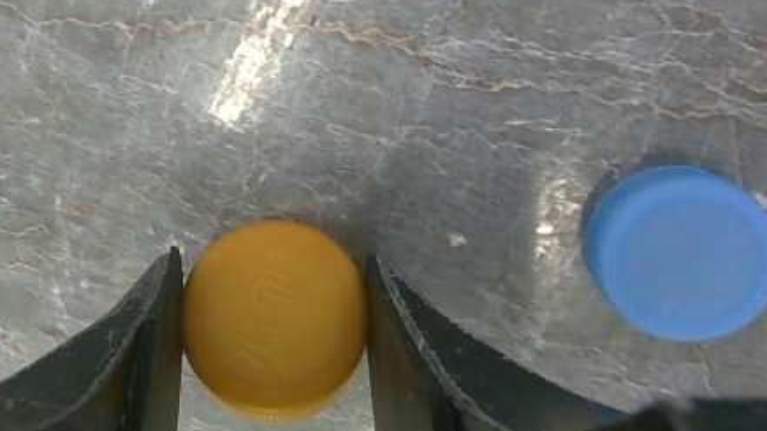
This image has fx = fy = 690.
Taking the blue cap at pixel (x=683, y=252) as the fixed target, in which direction, right or left, must the orange cap at pixel (x=275, y=317) travel within the frame?
=> right
In the image, going from the orange cap at pixel (x=275, y=317) to the blue cap at pixel (x=683, y=252), is the direction up or down?
=> up
